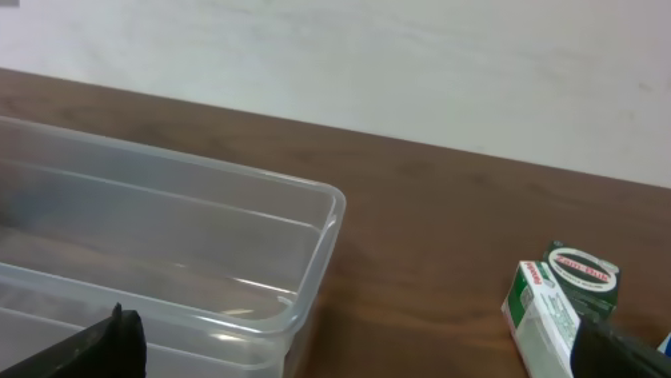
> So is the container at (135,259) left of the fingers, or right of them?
left
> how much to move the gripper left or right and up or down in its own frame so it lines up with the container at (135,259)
17.6 cm left, 11.9 cm down
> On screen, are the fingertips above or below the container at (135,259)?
Below
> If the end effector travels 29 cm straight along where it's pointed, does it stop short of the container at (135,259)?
No
